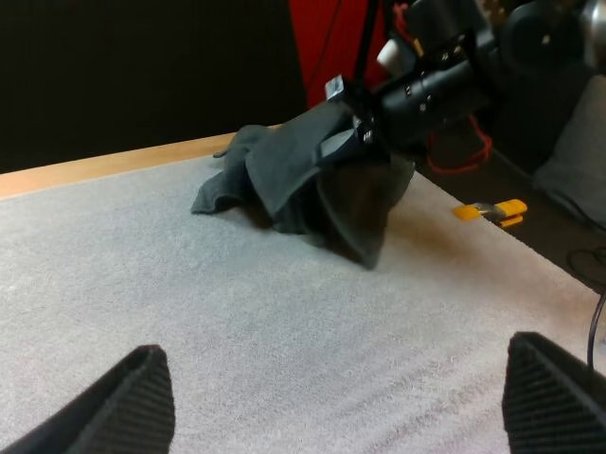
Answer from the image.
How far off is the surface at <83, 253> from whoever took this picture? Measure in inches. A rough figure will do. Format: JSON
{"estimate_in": 25}
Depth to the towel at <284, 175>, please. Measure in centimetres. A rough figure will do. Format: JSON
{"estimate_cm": 69}
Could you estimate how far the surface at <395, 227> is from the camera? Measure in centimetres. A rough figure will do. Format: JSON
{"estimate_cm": 77}
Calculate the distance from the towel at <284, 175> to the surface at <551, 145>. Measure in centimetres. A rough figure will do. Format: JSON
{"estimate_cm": 103}
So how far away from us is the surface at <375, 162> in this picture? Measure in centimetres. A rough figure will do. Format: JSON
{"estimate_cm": 63}
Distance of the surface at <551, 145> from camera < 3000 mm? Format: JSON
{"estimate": true}
